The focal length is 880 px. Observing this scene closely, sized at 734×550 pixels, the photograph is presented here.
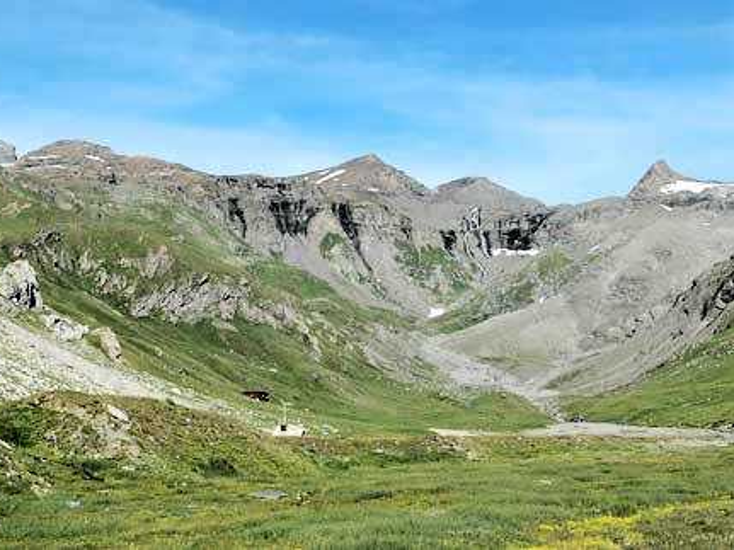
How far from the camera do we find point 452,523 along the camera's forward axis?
127 feet

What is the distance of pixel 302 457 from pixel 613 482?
1100 inches

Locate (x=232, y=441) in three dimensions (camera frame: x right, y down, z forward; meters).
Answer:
(-10.51, 12.99, 68.51)

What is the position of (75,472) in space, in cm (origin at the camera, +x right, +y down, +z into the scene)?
(-1755, 1189, 5274)

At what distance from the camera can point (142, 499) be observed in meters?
47.9

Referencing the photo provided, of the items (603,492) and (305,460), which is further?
(305,460)

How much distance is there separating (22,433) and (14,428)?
754 mm

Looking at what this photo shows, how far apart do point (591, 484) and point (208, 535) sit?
31.9 m

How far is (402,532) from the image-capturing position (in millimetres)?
36486

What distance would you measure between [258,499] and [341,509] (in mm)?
6871

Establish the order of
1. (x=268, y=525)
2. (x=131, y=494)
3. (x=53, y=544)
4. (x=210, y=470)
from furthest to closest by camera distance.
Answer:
1. (x=210, y=470)
2. (x=131, y=494)
3. (x=268, y=525)
4. (x=53, y=544)

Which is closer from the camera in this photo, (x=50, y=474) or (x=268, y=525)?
(x=268, y=525)

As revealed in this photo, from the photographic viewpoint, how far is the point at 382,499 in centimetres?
5048

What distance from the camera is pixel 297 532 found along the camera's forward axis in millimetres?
36472

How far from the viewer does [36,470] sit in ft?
163

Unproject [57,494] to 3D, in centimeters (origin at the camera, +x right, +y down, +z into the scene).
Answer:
(-1661, 1175, 4686)

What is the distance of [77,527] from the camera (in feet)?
122

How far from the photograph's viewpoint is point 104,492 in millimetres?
49155

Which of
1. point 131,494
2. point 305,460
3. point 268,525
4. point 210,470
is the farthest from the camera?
point 305,460

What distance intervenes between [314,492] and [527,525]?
18940 millimetres

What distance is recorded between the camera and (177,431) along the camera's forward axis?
66047 mm

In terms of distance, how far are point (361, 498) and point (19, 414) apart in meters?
24.4

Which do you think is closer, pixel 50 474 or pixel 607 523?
pixel 607 523
